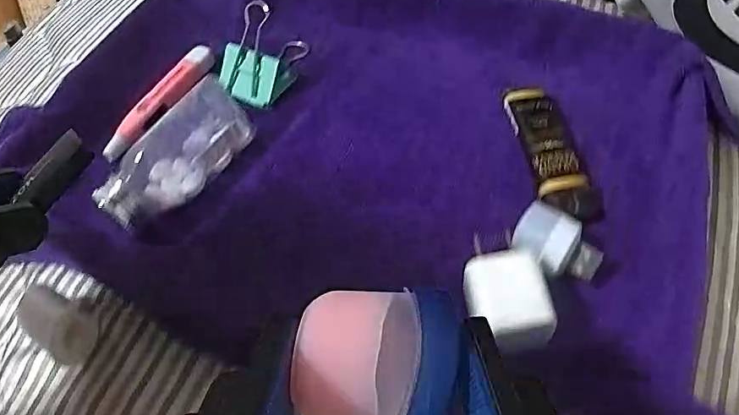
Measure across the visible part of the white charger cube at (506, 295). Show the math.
Real size ≈ 3.6 cm
Endpoints: (494, 253), (523, 352)
Size in the image = √((523 − 494)² + (352 − 253)²) = 103 px
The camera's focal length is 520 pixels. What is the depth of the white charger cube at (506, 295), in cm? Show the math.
Depth = focal length × real size / size in the image = 520 × 3.6 / 103 = 18.2 cm
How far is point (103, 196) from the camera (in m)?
0.210
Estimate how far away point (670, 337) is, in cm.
15.2
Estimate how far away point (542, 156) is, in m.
0.221
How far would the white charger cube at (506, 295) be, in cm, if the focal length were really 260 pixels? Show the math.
Depth = focal length × real size / size in the image = 260 × 3.6 / 103 = 9.1 cm
